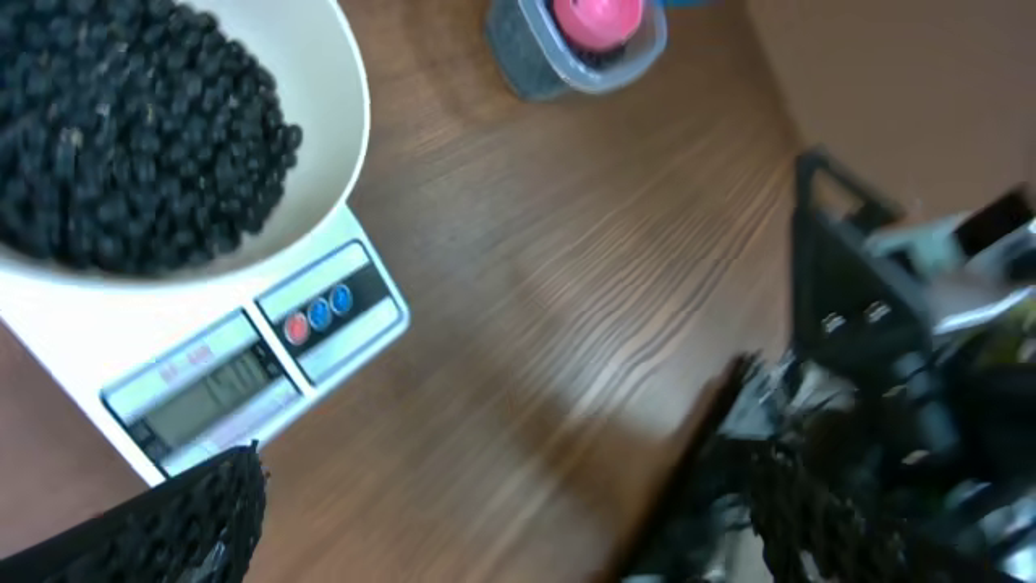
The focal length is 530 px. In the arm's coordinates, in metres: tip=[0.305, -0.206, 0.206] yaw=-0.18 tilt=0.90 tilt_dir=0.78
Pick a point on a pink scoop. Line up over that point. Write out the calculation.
Pink scoop: pixel (599, 23)
Going straight down, the gripper lands at: (262, 439)
Offset right in the image: about 0.196 m
Offset up in the image: about 0.317 m
Image right, in the arm's axes = (cos(yaw), sin(yaw)) = (cos(-0.18), sin(-0.18)) = (0.984, -0.179)
Image up, in the arm's axes = (-sin(yaw), cos(yaw)) = (0.179, 0.984)
Move = offset right * image right + offset up * image up = 0.196 * (0.984, -0.179) + 0.317 * (0.179, 0.984) = (0.250, 0.277) m
Target = tip + move = (0.305, -0.206) + (0.250, 0.277) = (0.555, 0.071) m
Length of the move = sqrt(0.250^2 + 0.277^2) = 0.373 m
Lined up before moving (within 0.02 m)? 0.373 >= 0.02, so no
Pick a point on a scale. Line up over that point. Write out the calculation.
Scale: pixel (191, 365)
Going straight down, the gripper lands at: (262, 439)
Offset right in the image: about -0.038 m
Offset up in the image: about 0.033 m
Image right, in the arm's axes = (cos(yaw), sin(yaw)) = (cos(-0.18), sin(-0.18)) = (0.984, -0.179)
Image up, in the arm's axes = (-sin(yaw), cos(yaw)) = (0.179, 0.984)
Move = offset right * image right + offset up * image up = -0.038 * (0.984, -0.179) + 0.033 * (0.179, 0.984) = (-0.031, 0.039) m
Target = tip + move = (0.305, -0.206) + (-0.031, 0.039) = (0.274, -0.167) m
Length of the move = sqrt((-0.031)^2 + 0.039^2) = 0.050 m
Lined up before moving (within 0.02 m)? 0.050 >= 0.02, so no
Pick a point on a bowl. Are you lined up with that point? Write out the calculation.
Bowl: pixel (297, 34)
Going straight down, the gripper lands at: (262, 439)
Offset right in the image: about -0.023 m, ignoring height (the point only appears right of the landing spot because of the viewpoint)
Offset up in the image: about 0.179 m
Image right, in the arm's axes = (cos(yaw), sin(yaw)) = (cos(-0.18), sin(-0.18)) = (0.984, -0.179)
Image up, in the arm's axes = (-sin(yaw), cos(yaw)) = (0.179, 0.984)
Move = offset right * image right + offset up * image up = -0.023 * (0.984, -0.179) + 0.179 * (0.179, 0.984) = (0.009, 0.180) m
Target = tip + move = (0.305, -0.206) + (0.009, 0.180) = (0.314, -0.026) m
Length of the move = sqrt(0.009^2 + 0.180^2) = 0.180 m
Lined up (within 0.02 m)? 0.180 >= 0.02, so no
